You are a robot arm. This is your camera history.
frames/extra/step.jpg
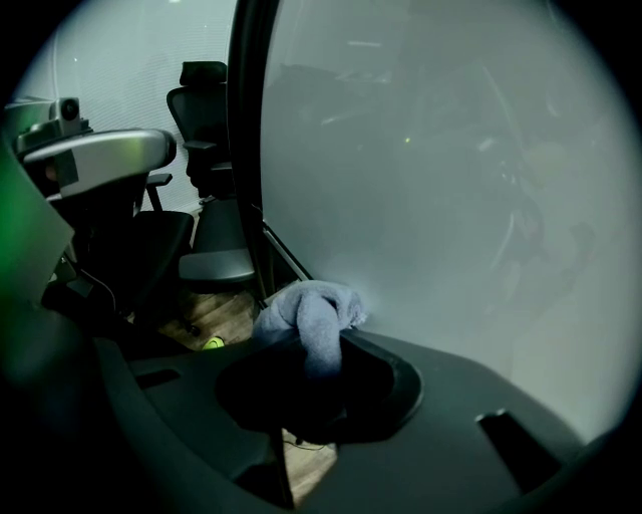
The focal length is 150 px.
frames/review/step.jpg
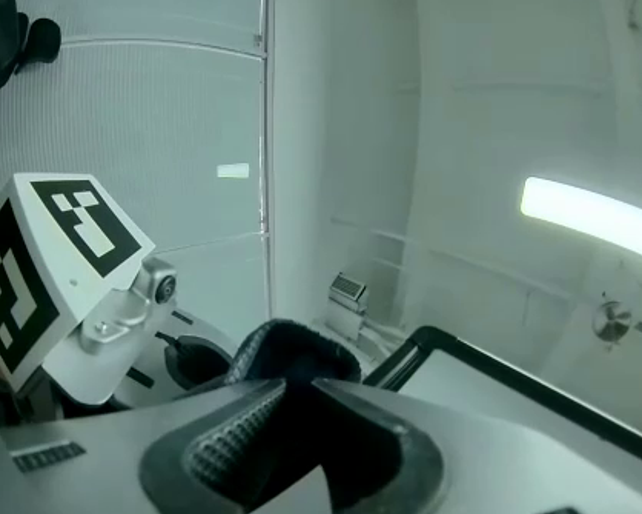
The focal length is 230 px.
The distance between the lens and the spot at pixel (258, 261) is 66.0 inches.
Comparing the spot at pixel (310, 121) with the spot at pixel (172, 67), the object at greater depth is the spot at pixel (310, 121).
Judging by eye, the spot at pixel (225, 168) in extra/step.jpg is 23.3 inches from the camera.
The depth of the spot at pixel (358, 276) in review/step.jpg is 87.8 inches.
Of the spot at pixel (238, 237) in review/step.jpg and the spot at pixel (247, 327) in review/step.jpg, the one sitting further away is the spot at pixel (247, 327) in review/step.jpg.
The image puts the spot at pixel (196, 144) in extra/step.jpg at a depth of 20.3 inches.
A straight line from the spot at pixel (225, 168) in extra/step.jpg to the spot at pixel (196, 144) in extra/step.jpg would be 8.3 inches long.
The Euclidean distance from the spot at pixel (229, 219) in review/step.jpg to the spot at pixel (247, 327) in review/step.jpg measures 36.4 inches.
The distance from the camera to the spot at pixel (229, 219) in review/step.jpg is 55.7 inches.
